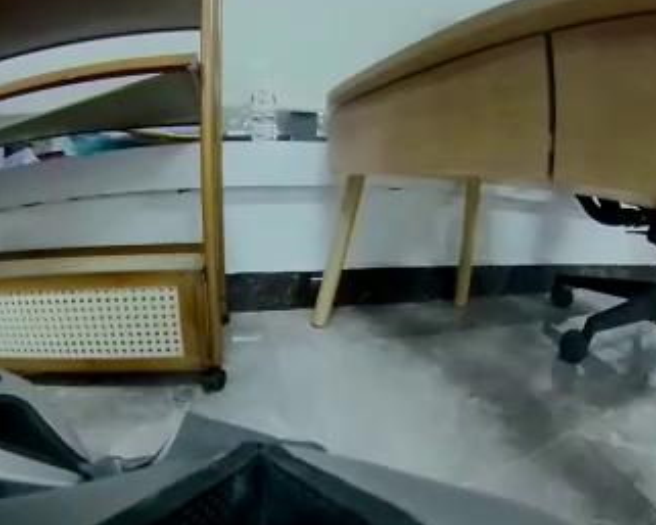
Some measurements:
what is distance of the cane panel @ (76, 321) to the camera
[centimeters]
The cane panel @ (76, 321) lies at roughly 31.8 cm from the camera.
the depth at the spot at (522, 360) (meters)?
Relative to the camera, the spot at (522, 360) sits at a depth of 0.557 m.
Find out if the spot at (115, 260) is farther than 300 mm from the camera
Yes
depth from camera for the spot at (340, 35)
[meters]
The spot at (340, 35) lies at roughly 0.787 m from the camera.
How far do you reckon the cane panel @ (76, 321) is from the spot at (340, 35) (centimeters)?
The distance from the cane panel @ (76, 321) to the spot at (340, 35) is 93.1 cm.
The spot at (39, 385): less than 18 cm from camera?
No
